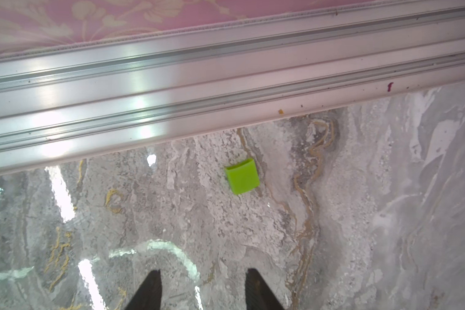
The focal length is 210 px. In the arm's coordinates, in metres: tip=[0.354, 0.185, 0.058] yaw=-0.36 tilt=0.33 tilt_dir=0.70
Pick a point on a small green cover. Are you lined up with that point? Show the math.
Small green cover: at (241, 173)
Where the gripper would land: (192, 230)
Gap right in the image: about 0.030 m
Gap up in the image: about 0.037 m
Image right, in the arm's axes = (cos(yaw), sin(yaw)) = (cos(-0.36), sin(-0.36)) = (0.936, -0.352)
Image up, in the arm's axes = (-sin(yaw), cos(yaw)) = (0.352, 0.936)
Move = gap right * image right + gap up * image up = 0.030 * (0.936, -0.352) + 0.037 * (0.352, 0.936) = (0.041, 0.024) m
New position = tip + move = (0.354, 0.185) + (0.041, 0.024) = (0.395, 0.209) m
Length of the move = sqrt(0.041^2 + 0.024^2) = 0.048 m
Lined up (within 0.02 m)? 0.048 >= 0.02, so no
